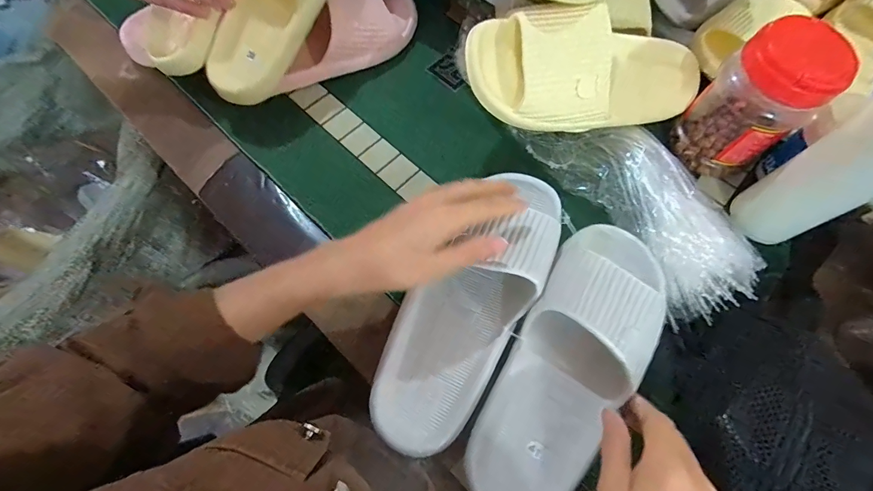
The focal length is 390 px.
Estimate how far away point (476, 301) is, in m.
0.310
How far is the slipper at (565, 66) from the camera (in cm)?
40.0
